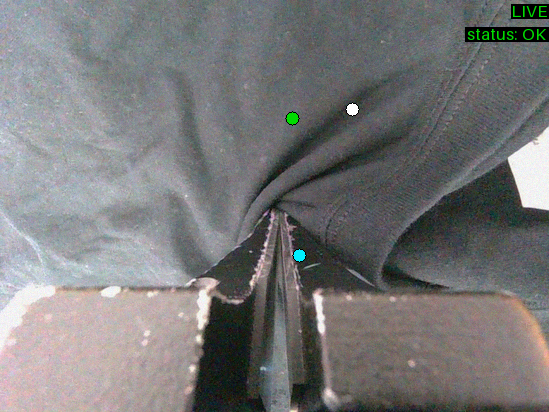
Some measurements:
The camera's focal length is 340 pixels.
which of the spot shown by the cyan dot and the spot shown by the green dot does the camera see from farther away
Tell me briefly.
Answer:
Farther: the spot shown by the green dot
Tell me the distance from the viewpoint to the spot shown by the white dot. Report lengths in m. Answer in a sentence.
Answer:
The depth is 0.14 m.
